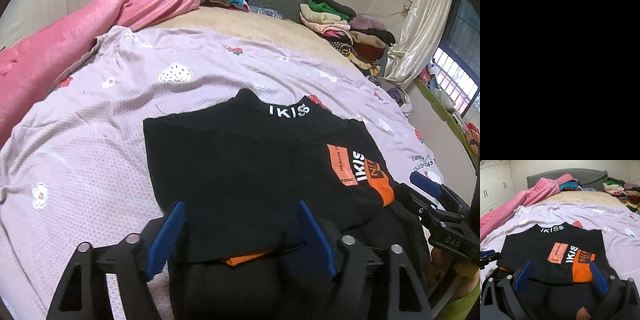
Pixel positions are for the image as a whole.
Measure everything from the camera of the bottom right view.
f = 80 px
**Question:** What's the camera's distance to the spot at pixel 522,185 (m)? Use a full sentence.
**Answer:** The distance from the camera to the spot at pixel 522,185 is 1.79 m.

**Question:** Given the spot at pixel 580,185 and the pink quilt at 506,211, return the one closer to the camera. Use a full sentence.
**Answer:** Measured from the camera, the closer of the spot at pixel 580,185 and the pink quilt at 506,211 is the pink quilt at 506,211.

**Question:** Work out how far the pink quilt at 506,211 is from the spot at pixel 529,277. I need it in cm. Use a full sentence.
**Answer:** The 3D distance between the pink quilt at 506,211 and the spot at pixel 529,277 comes to 63 cm.

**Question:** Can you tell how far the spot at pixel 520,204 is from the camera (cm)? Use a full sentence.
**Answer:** Relative to the camera, the spot at pixel 520,204 sits at a depth of 68 cm.

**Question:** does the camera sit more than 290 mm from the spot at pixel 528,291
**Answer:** No

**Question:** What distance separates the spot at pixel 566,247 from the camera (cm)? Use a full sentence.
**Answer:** The spot at pixel 566,247 has a depth from the camera of 22 cm.

